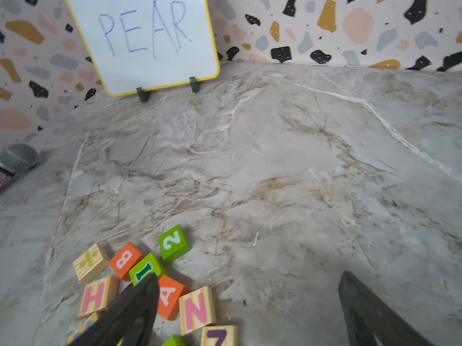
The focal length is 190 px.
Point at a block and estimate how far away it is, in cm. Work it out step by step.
Position in the image: (197, 308)
Edge pixels: (180, 312), (214, 308)
Size in pixels = √((214 - 180)² + (312 - 308)²) = 34 px
Real size ≈ 3.2 cm
Depth = focal length · real size / size in pixels = 190 · 3.2 / 34 = 17.9 cm
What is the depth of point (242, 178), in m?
0.28
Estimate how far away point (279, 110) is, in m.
0.37
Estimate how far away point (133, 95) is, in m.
0.52
